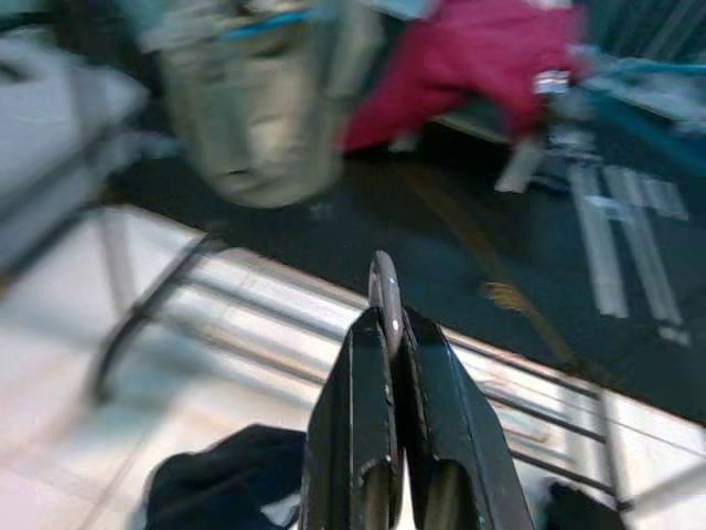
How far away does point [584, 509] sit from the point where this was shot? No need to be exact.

Approx. 819 mm

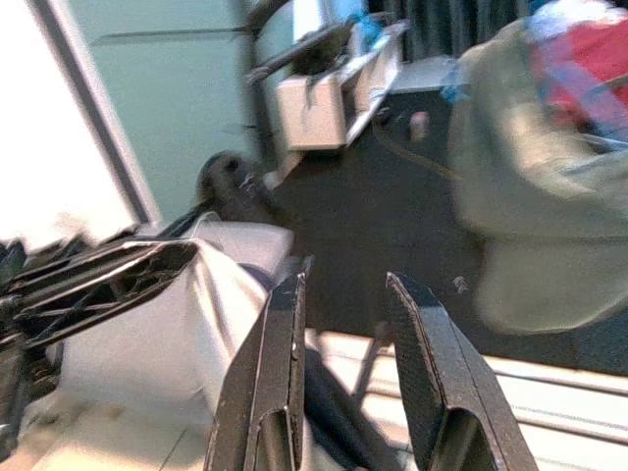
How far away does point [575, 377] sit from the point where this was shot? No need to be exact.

Approx. 939 mm

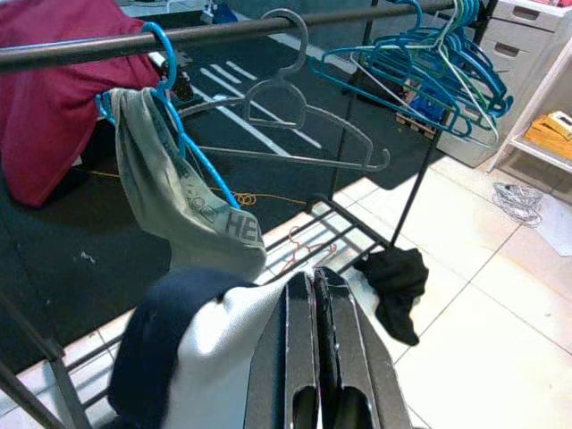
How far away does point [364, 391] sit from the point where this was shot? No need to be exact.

Approx. 66 mm

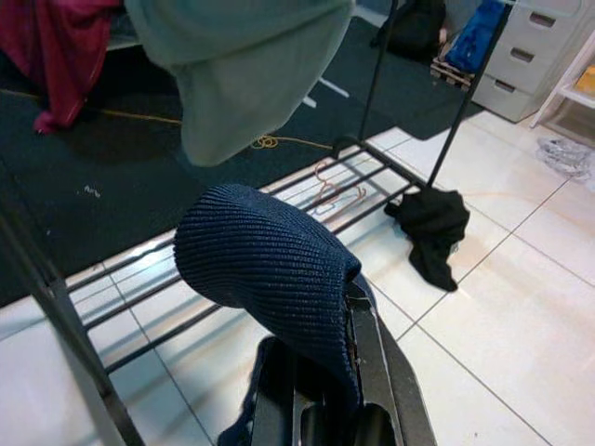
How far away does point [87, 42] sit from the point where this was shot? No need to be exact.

Approx. 1184 mm

